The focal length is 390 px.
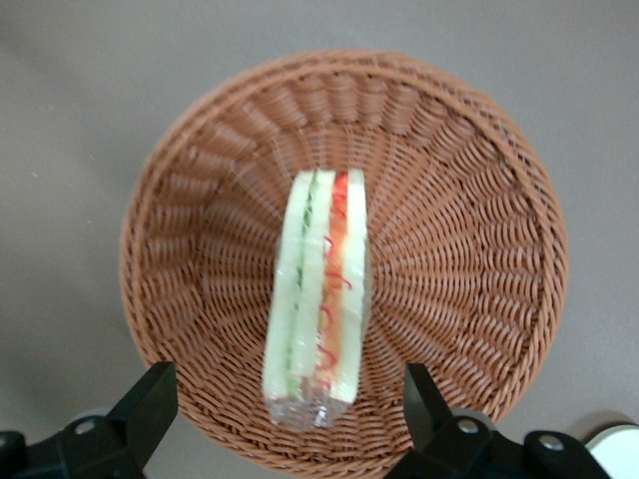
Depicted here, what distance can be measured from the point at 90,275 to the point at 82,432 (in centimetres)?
24.6

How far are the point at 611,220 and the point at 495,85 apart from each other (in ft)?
0.453

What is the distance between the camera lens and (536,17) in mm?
271

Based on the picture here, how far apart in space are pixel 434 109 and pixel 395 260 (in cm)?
11.0

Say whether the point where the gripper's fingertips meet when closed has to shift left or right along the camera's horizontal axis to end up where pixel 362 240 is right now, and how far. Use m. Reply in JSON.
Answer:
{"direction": "right", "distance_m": 0.036}

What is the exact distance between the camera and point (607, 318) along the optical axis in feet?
1.022

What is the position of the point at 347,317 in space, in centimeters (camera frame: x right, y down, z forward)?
(1.4, 3.9, 20.6)

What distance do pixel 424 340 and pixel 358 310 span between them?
0.118 m

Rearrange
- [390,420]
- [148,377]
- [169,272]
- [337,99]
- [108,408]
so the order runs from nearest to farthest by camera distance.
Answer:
[148,377]
[337,99]
[169,272]
[390,420]
[108,408]

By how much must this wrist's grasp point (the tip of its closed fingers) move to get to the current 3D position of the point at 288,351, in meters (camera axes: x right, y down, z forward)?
(-0.005, 0.001, 0.030)

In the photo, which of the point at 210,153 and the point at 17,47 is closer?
the point at 210,153

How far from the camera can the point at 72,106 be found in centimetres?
28.8

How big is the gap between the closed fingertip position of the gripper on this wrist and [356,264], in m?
0.078

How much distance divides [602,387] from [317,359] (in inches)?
10.93

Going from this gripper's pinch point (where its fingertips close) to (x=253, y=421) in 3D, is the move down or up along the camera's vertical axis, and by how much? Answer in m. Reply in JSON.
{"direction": "down", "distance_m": 0.082}

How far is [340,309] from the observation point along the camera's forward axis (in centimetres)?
20.6

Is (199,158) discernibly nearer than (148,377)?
No

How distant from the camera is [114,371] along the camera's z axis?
32.8cm

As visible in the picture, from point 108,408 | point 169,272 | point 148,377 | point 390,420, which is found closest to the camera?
point 148,377

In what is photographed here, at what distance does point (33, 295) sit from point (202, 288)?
0.144 metres

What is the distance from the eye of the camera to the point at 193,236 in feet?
0.952

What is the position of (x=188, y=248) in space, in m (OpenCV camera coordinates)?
(-0.100, 0.003, 0.290)

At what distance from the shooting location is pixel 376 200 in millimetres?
288

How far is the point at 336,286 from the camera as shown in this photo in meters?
0.212

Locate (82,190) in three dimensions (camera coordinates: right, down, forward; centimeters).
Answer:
(-18.7, -4.3, 29.9)

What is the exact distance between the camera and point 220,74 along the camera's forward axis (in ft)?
0.924

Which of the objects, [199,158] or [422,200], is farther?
[422,200]
